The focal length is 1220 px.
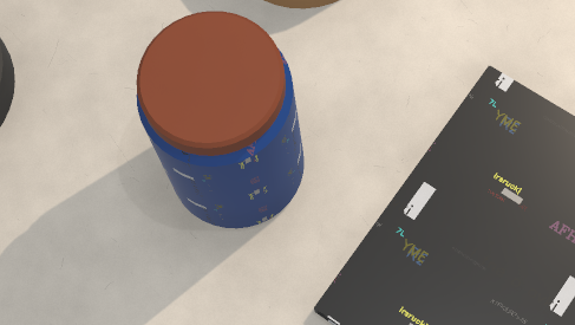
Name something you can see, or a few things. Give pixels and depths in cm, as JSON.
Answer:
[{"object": "book", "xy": [494, 248], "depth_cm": 68.9}, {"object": "jar", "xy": [222, 117], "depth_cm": 59.1}]

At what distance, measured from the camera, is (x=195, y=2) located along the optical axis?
76.5cm

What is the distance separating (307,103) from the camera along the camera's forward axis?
0.738 m

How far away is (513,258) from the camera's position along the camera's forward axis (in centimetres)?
68.6

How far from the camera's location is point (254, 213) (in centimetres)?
68.8

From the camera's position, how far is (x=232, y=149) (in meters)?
0.595

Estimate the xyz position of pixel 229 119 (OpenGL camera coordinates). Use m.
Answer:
(-0.028, 0.021, -0.591)

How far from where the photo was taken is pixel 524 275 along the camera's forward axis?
2.239ft

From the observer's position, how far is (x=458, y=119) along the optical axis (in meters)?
0.715

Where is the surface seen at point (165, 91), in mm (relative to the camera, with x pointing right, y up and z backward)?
(-60, 35, -598)

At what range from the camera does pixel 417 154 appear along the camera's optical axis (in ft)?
2.372
